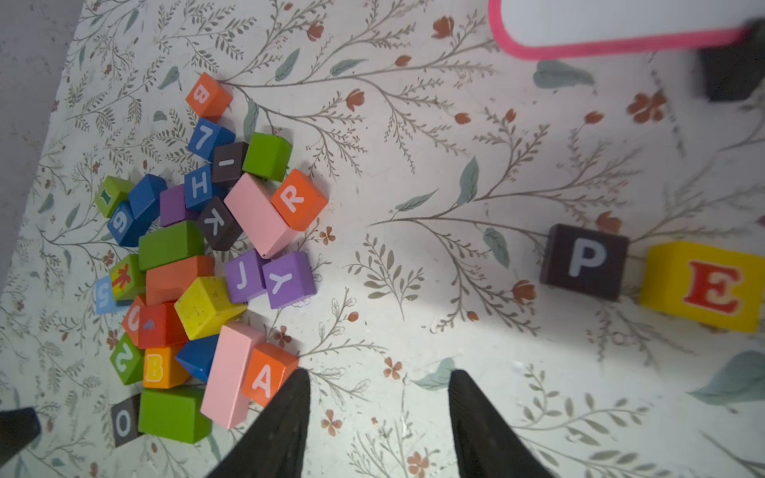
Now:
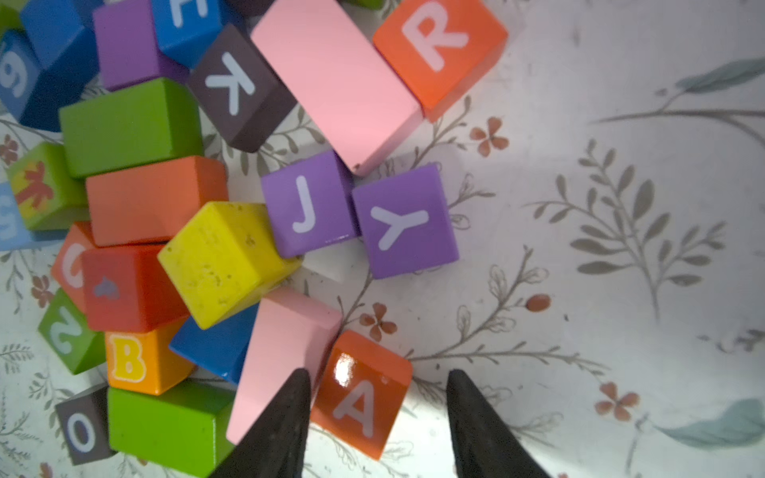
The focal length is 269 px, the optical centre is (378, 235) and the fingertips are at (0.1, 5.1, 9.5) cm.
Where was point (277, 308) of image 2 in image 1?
[230, 331]
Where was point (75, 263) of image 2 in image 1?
[135, 316]
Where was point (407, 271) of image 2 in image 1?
[286, 304]
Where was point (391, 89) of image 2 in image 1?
[277, 220]
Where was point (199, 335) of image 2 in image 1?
[190, 349]
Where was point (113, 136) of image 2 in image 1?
[161, 249]
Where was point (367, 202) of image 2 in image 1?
[268, 271]
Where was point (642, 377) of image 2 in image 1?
[401, 352]
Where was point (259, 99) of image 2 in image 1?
[226, 227]
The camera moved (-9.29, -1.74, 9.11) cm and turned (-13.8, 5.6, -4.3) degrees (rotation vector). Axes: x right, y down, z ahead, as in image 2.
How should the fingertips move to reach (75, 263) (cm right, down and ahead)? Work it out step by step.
Match in image 1: (135, 316)
Lens distortion: small, but non-square pixels can throw off triangulation
Depth ≈ 12.2 cm
Right of the camera = (x − centre x) × depth ÷ focal length = (75 − 378) × 12.2 ÷ 269 = -13.7 cm
Down from the camera = (y − centre y) × depth ÷ focal length = (263 − 235) × 12.2 ÷ 269 = 1.3 cm
Offset = (right, down, depth) − fingertips = (-13.7, 1.3, 12.2) − (0.1, 5.1, 9.5) = (-13.8, -3.8, 2.7) cm
Would the fingertips close on that exact spot? no
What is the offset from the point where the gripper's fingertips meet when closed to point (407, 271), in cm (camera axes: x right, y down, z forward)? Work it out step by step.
Match in image 1: (286, 304)
Lens distortion: small
With the camera's turn undone = (286, 304) rotated by (13.8, -5.6, 4.3) degrees = (256, 231)
Shift in x = 256 − 407 = -151 px
Pixels from centre = 256 − 378 = -122 px
Depth = (focal length × move right − pixels from centre × move ahead) ÷ shift = (269 × (-9.29) − (-122) × 9.11) ÷ (-151) = (-2499.01 − (-1111.42)) ÷ (-151) = -1387.59 ÷ (-151) = 9.2 cm
Right of the camera = (x − centre x) × depth ÷ focal length = (407 − 378) × 9.2 ÷ 269 = 1.0 cm
Down from the camera = (y − centre y) × depth ÷ focal length = (271 − 235) × 9.2 ÷ 269 = 1.2 cm
Offset = (right, down, depth) − fingertips = (1.0, 1.2, 9.2) − (0.1, 5.1, 9.5) = (0.9, -3.9, -0.3) cm
Would the fingertips close on that exact spot? no
